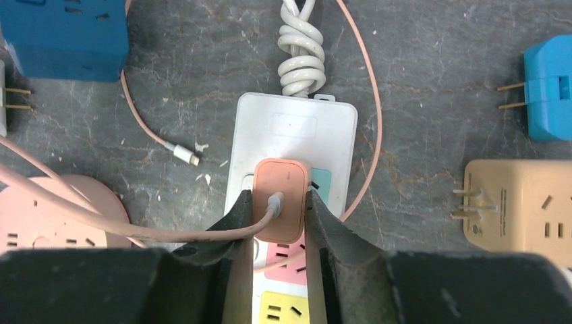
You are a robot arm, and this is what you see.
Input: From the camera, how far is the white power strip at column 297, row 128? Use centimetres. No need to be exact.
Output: 19 cm, roughly.
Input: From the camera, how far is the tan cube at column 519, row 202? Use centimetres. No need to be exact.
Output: Roughly 15 cm from the viewpoint.
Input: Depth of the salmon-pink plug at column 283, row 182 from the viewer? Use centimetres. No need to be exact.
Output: Close to 14 cm.
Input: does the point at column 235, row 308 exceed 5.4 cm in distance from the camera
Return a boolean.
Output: True
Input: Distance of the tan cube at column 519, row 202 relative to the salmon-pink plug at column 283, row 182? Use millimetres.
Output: About 125 mm, straight-line.
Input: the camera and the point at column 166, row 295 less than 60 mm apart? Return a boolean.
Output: True
